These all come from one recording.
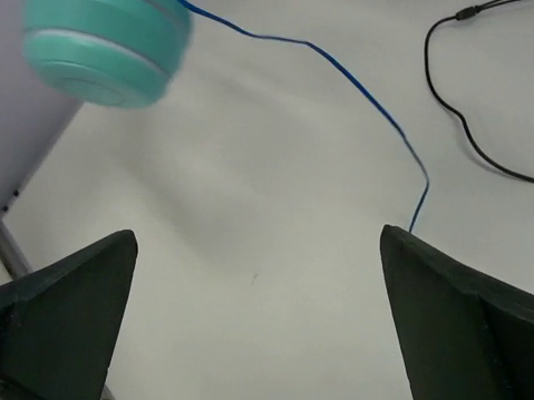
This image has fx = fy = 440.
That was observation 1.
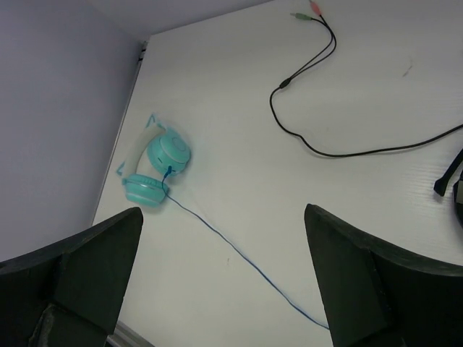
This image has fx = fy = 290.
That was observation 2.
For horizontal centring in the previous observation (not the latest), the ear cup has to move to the right.
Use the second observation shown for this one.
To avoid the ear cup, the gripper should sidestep right.
